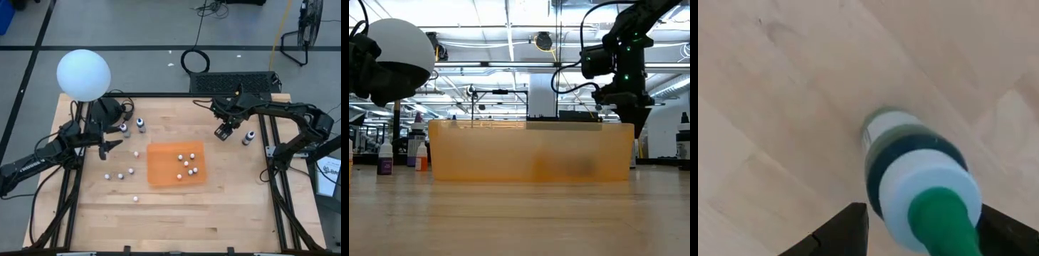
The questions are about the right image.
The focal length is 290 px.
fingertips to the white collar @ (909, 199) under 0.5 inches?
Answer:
no
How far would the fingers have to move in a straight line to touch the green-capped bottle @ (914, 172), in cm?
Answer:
around 3.6 centimeters
